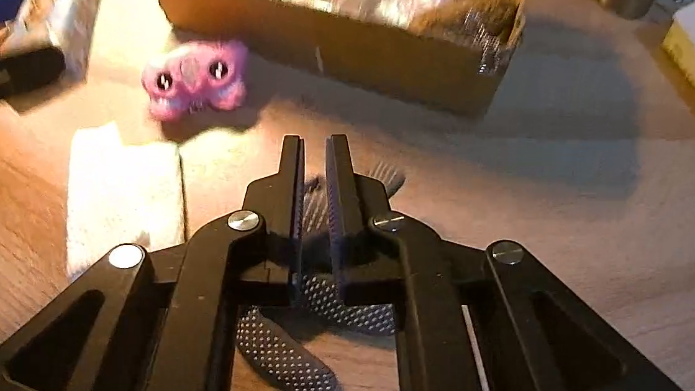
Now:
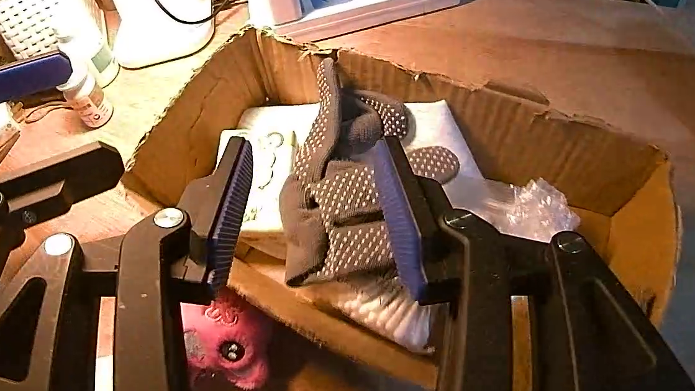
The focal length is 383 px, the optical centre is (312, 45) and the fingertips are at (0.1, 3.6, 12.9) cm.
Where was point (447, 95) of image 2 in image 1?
out of view
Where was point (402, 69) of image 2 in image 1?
out of view
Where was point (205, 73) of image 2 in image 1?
out of view
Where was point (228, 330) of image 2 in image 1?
[217, 54]
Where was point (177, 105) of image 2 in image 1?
out of view
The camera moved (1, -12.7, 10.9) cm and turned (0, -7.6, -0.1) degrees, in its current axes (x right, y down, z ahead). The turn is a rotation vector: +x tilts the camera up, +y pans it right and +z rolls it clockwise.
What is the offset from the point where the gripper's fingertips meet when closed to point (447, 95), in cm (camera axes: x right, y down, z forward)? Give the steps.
Match in image 1: out of view, so can't triangulate
Depth by eye: about 18.4 cm
Right of the camera: about 6.8 cm
Down from the camera: about 2.5 cm
From the fingertips = (right, down, depth) - fingertips = (6.8, 2.5, 18.4) - (0.1, 3.6, 12.9) = (6.7, -1.1, 5.5) cm
Would the fingertips close on that exact spot? no
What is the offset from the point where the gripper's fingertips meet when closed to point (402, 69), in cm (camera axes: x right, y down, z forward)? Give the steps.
Match in image 1: out of view, so can't triangulate
Depth by eye: about 19.2 cm
Right of the camera = (x - centre x) * depth / focal length = (402 - 312) * 19.2 / 383 = 4.5 cm
Down from the camera = (y - centre y) * depth / focal length = (69 - 45) * 19.2 / 383 = 1.2 cm
From the fingertips = (right, down, depth) - fingertips = (4.5, 1.2, 19.2) - (0.1, 3.6, 12.9) = (4.4, -2.4, 6.3) cm
Would the fingertips close on that exact spot? no
